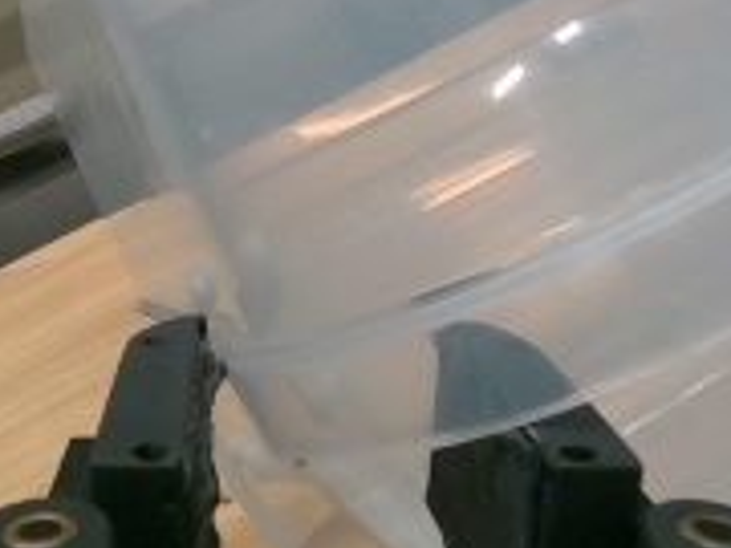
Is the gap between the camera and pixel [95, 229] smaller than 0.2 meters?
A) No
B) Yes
A
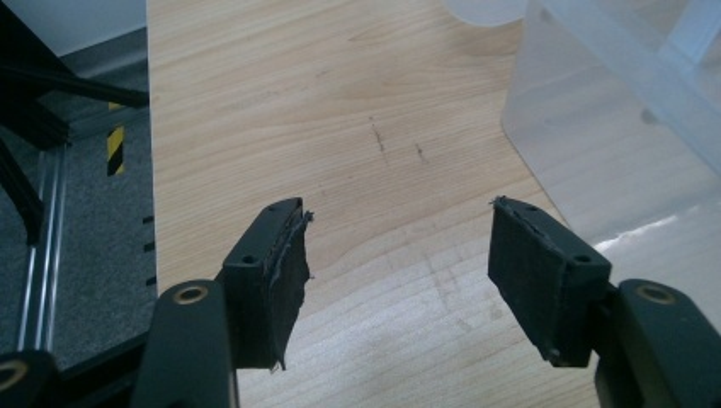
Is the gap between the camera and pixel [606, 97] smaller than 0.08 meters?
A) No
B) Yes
A
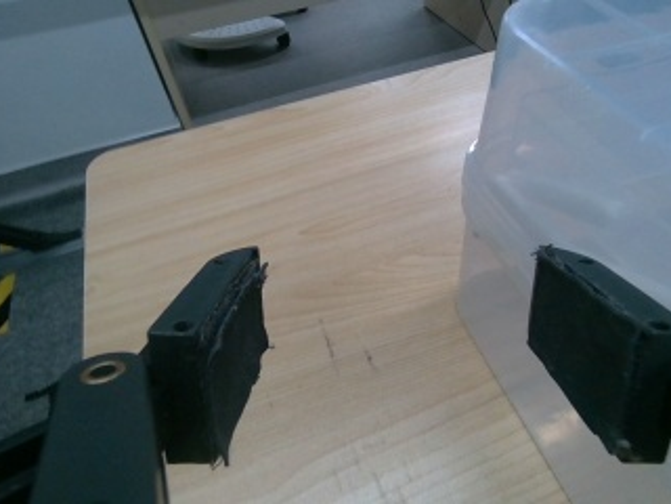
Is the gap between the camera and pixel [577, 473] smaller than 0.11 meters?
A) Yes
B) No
B
